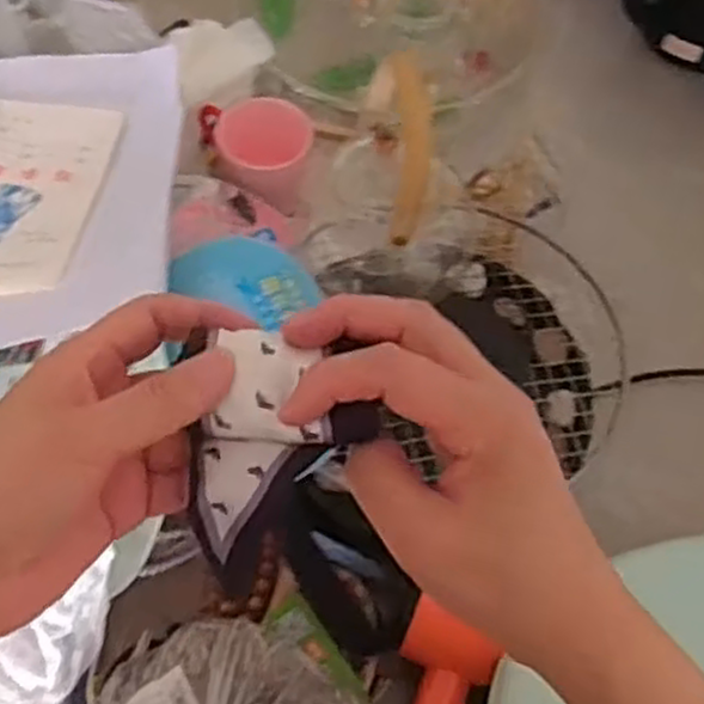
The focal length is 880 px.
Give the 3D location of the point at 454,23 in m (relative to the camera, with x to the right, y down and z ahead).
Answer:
(0.100, -0.321, 0.845)

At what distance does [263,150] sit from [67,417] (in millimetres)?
515

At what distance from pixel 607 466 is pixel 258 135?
0.410 metres

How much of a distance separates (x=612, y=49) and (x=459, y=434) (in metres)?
0.934

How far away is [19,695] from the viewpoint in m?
0.583

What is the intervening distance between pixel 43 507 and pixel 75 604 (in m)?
0.331

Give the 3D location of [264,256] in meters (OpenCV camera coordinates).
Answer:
(-0.068, -0.075, 0.679)

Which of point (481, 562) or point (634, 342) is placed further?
point (634, 342)

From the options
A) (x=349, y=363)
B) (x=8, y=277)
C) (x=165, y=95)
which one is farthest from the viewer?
(x=165, y=95)

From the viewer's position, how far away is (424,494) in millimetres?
296

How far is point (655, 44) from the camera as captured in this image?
0.976 m

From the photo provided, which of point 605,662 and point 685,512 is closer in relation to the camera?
point 605,662

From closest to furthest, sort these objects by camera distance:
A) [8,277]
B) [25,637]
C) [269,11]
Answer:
[25,637]
[8,277]
[269,11]

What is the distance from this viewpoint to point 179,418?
0.293m

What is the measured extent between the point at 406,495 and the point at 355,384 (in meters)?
0.040

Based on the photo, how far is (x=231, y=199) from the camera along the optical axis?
29.74 inches

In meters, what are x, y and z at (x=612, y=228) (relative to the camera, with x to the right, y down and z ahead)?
(0.240, -0.115, 0.827)

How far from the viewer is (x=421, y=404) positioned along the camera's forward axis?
11.42 inches

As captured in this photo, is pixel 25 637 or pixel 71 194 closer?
pixel 25 637

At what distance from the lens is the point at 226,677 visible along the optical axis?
55.9cm

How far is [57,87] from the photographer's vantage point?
747 mm

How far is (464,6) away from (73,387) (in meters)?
0.692

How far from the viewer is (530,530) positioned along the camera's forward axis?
0.969 ft
